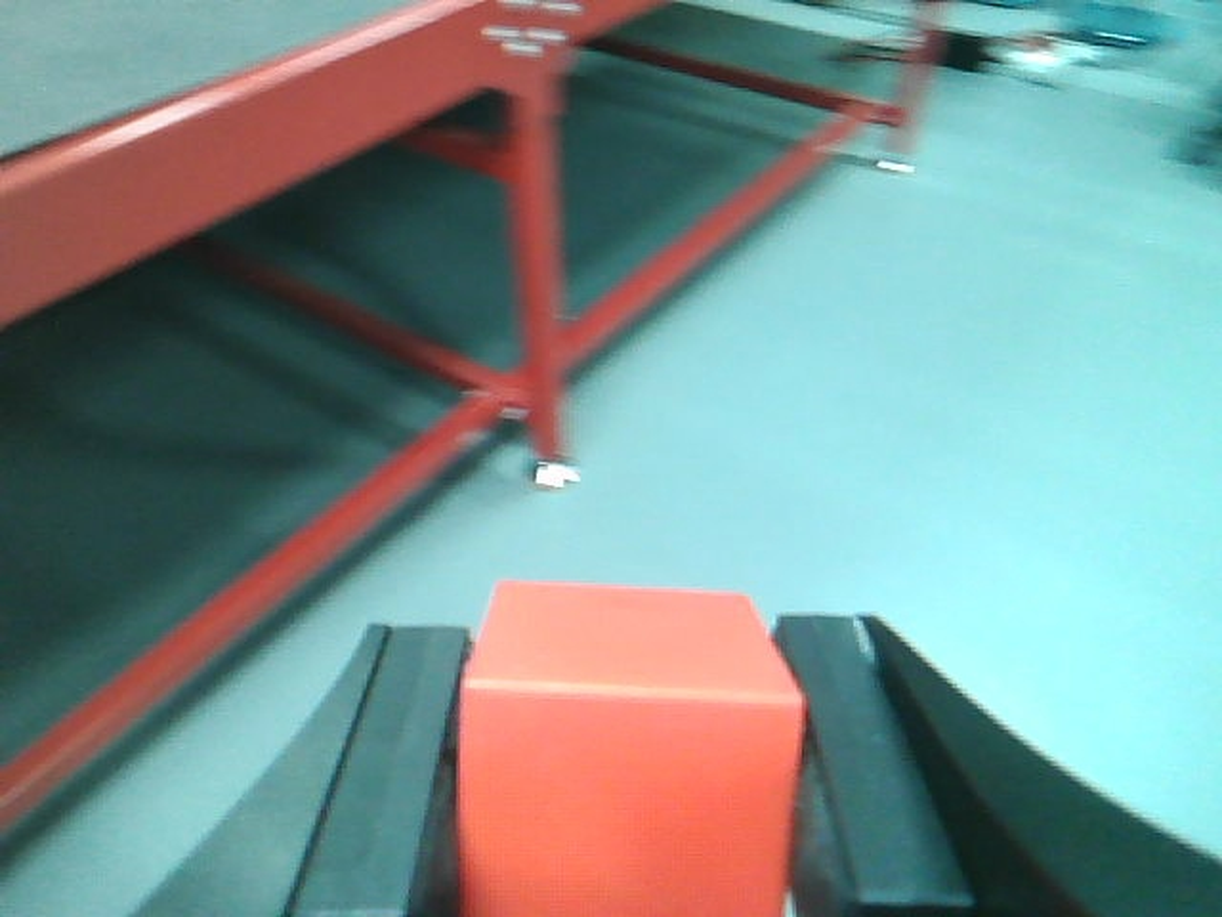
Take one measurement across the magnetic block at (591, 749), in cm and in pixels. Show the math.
Actual size ≈ 3.6 cm
Endpoints: (459, 749), (799, 749)
Apparent size = 799 - 459 = 340 px
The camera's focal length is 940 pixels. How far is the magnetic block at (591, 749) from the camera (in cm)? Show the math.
Distance from the camera = focal length × actual size / apparent size = 940 × 3.6 / 340 = 10.0 cm
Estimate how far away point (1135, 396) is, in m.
1.612
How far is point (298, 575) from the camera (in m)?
1.265
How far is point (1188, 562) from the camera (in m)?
1.351
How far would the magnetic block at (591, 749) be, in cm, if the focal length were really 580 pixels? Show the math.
Distance from the camera = focal length × actual size / apparent size = 580 × 3.6 / 340 = 6.1 cm
